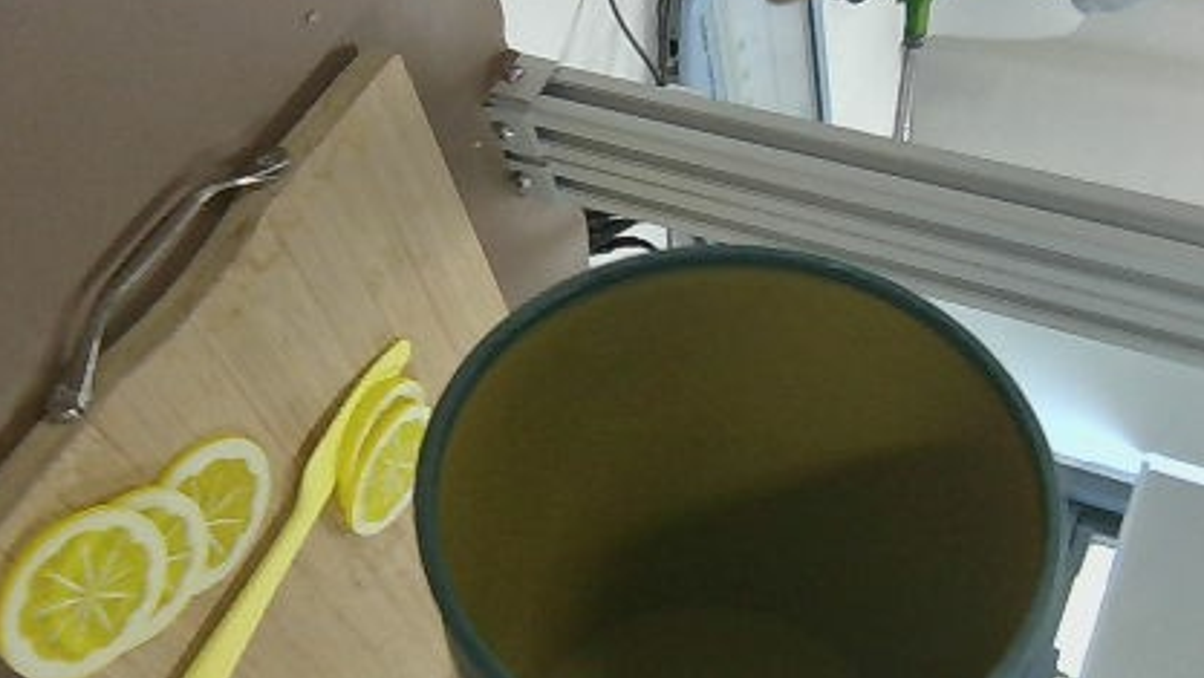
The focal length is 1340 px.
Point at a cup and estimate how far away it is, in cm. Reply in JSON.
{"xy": [743, 509], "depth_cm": 20.2}
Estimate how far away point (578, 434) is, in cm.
18.6
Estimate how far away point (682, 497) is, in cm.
20.1
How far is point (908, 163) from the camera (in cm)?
52.5
